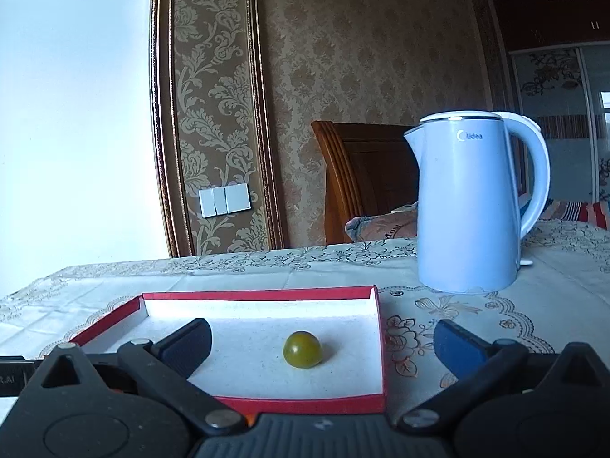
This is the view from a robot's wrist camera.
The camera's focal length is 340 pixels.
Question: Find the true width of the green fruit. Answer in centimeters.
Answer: 3.5 cm.

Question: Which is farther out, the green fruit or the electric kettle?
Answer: The electric kettle.

